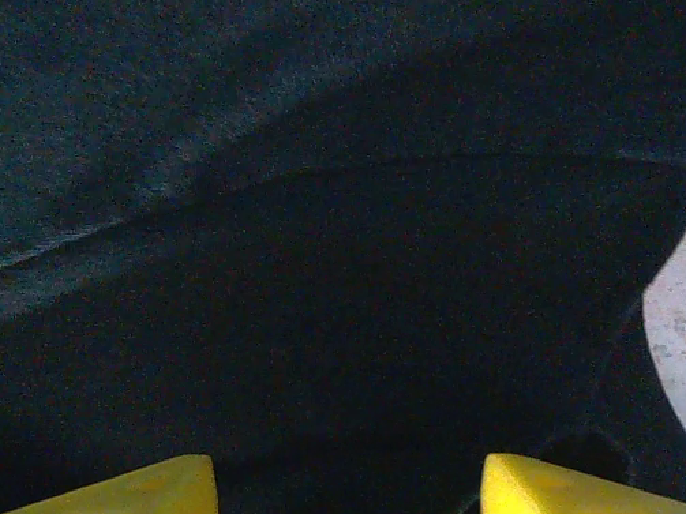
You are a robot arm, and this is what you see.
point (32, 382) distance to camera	12cm.
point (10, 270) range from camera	11cm.
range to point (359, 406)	12cm.
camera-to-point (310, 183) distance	12cm.
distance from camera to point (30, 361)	12cm.
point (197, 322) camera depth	12cm.
